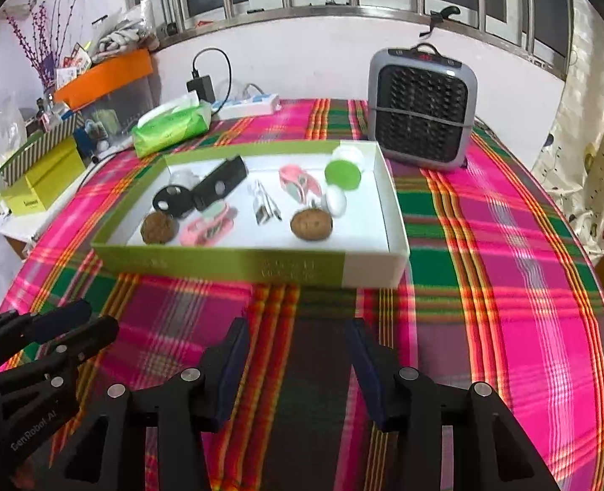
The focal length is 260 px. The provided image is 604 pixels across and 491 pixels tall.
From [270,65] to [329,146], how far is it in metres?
0.403

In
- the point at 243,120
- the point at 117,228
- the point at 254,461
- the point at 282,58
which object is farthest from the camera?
the point at 282,58

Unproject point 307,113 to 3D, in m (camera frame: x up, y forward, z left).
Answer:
(0.235, 0.420, -0.011)

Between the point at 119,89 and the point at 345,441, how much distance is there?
71.0cm

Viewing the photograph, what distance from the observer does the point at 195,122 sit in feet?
1.169

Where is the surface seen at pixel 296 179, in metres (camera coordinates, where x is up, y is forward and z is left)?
(0.060, 0.228, 0.005)

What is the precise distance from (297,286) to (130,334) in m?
0.127

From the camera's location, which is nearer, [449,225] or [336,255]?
[336,255]

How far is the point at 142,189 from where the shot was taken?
9.08 inches

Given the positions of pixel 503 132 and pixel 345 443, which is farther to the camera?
pixel 503 132

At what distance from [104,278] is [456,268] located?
11.74 inches

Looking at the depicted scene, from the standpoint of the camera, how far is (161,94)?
0.555 m

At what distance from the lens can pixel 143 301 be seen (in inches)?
6.59

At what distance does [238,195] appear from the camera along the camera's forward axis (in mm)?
244

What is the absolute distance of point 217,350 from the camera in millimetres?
87

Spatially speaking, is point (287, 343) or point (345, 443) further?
point (287, 343)

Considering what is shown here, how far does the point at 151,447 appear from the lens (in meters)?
0.095

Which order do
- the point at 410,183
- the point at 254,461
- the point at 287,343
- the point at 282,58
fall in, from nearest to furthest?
the point at 254,461, the point at 287,343, the point at 410,183, the point at 282,58

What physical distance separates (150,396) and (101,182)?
420 millimetres

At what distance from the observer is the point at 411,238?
0.635ft

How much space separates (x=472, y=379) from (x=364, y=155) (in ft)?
0.706

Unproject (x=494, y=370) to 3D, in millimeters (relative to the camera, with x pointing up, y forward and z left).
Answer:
(-75, 114, -120)

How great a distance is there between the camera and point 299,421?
0.364 ft
